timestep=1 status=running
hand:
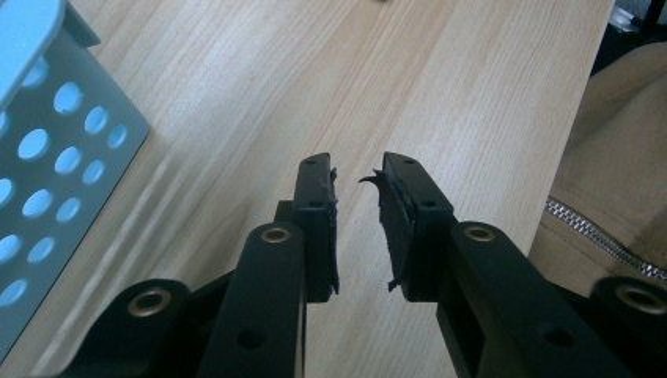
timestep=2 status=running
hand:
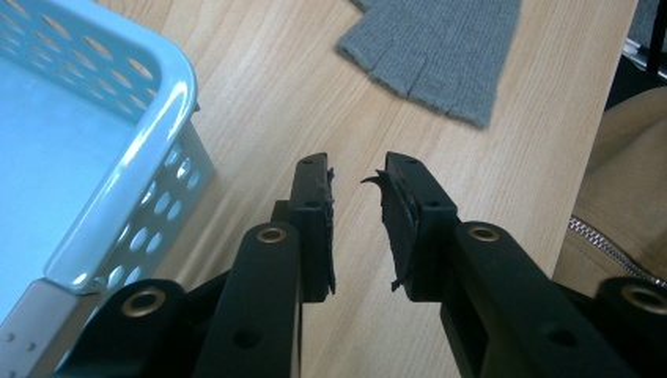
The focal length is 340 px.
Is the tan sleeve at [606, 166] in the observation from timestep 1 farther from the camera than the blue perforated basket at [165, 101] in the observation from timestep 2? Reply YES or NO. YES.
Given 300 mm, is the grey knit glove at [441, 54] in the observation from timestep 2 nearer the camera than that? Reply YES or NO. YES.
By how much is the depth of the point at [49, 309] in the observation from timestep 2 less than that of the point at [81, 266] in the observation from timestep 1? 60 mm.
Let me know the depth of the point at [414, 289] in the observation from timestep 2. 87 mm.
